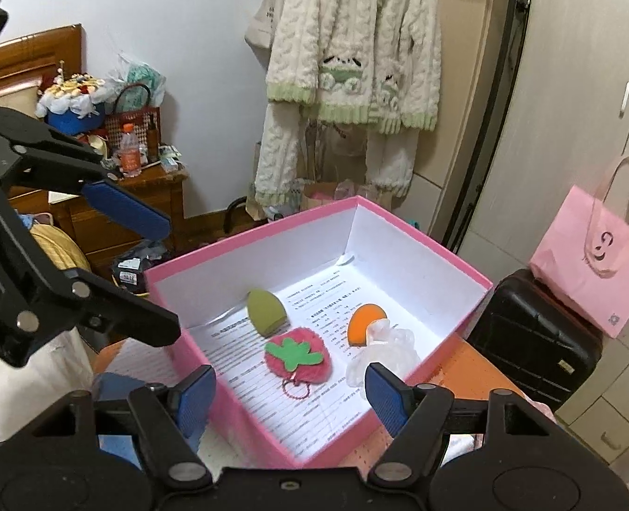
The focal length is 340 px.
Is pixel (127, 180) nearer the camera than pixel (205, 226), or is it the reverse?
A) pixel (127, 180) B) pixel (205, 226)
A
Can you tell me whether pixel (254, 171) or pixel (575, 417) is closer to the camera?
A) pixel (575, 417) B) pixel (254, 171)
A
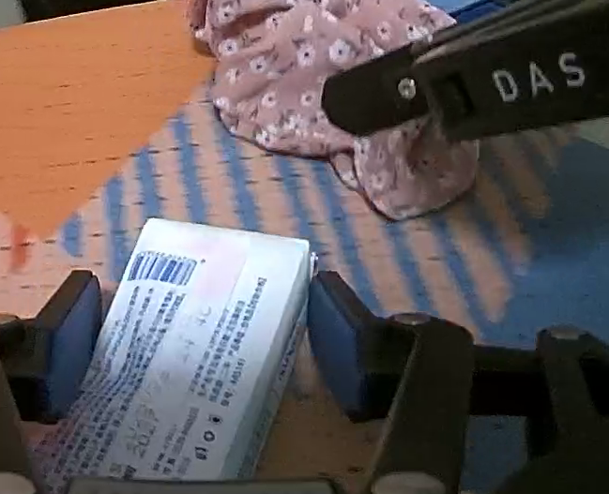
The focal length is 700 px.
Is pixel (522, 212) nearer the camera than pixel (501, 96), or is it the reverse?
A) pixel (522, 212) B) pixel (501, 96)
B
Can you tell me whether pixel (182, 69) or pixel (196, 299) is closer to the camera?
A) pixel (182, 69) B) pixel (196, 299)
B
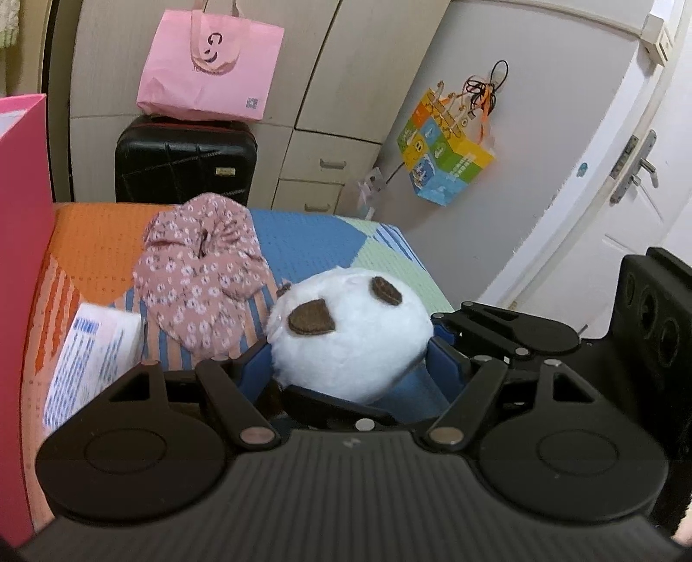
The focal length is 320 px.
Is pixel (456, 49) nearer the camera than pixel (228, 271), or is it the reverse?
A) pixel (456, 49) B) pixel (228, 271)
B
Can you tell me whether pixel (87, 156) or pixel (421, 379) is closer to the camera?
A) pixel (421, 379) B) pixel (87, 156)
A
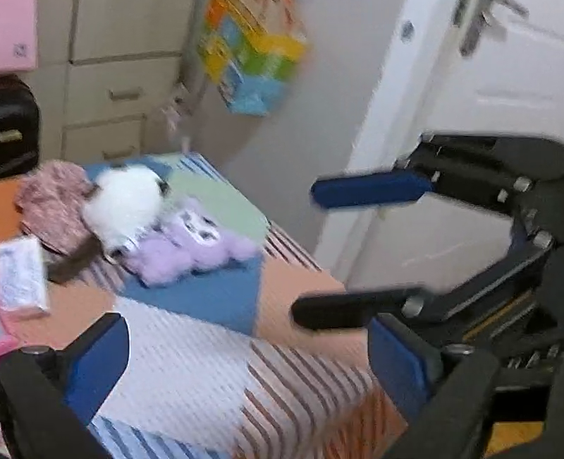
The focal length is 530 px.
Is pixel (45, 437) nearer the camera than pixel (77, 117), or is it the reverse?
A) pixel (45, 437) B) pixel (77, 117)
A
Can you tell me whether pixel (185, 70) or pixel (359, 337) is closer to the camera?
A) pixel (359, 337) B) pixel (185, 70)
A
